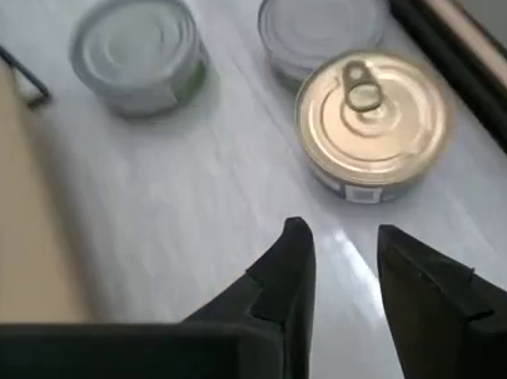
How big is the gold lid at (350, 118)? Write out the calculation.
Actual size ≈ 7.9 cm
Edge pixels: (297, 118), (447, 118)
Size in pixels = 447 − 297 = 150 px
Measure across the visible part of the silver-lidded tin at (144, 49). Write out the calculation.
Actual size ≈ 8.2 cm
Edge pixels: (79, 76), (195, 29)
Size in pixels = √((195 − 79)² + (76 − 29)²) = 125 px
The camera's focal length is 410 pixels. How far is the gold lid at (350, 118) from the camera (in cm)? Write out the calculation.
Distance = focal length × actual size / size in pixels = 410 × 7.9 / 150 = 21.6 cm
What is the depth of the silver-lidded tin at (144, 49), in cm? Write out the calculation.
Distance = focal length × actual size / size in pixels = 410 × 8.2 / 125 = 26.9 cm
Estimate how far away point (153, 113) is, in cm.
28.2
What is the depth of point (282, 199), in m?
0.252
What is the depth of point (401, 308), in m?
0.083
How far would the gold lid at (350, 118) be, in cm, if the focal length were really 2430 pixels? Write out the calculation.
Distance = focal length × actual size / size in pixels = 2430 × 7.9 / 150 = 128.0 cm
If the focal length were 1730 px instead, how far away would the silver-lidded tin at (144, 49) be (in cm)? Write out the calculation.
Distance = focal length × actual size / size in pixels = 1730 × 8.2 / 125 = 113.5 cm
